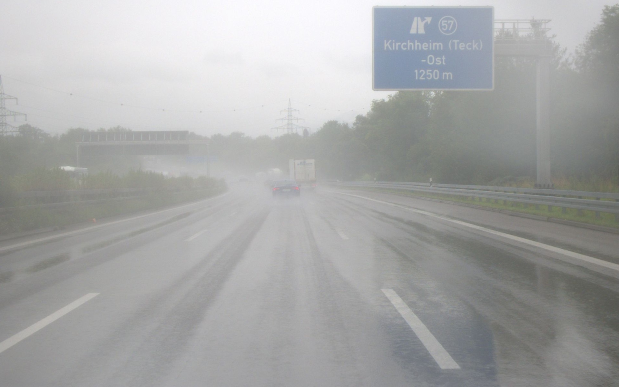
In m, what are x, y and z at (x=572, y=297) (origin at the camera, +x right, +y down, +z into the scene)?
(11.72, 4.76, 48.94)

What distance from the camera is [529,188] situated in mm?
49498

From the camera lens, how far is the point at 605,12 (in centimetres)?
4829

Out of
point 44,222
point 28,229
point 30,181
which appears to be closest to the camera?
point 28,229

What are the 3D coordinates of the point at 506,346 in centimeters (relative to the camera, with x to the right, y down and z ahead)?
(899, 703, 4985)

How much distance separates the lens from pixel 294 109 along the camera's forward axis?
164 ft

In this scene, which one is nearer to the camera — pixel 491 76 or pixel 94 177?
pixel 94 177

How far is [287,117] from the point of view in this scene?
4995cm

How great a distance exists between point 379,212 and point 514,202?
6058mm

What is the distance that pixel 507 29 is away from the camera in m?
49.5

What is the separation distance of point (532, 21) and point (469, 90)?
4.07m

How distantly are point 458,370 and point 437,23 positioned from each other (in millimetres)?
15506

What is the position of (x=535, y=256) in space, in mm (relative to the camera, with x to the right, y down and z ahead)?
(10254, 3000, 49619)

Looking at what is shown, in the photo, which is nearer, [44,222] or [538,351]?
[44,222]

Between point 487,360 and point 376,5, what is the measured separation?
16636 millimetres

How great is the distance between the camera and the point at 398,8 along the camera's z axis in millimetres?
49546

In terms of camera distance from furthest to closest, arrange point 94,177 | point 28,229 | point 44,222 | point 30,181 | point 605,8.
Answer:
point 605,8 > point 94,177 > point 30,181 > point 44,222 > point 28,229

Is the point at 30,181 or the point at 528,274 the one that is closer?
the point at 30,181

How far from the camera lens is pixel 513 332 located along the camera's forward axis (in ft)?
163

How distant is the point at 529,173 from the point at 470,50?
607 centimetres

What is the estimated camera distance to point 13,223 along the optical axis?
28.7 metres

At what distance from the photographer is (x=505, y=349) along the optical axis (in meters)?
49.9

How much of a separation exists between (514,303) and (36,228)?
1015 inches
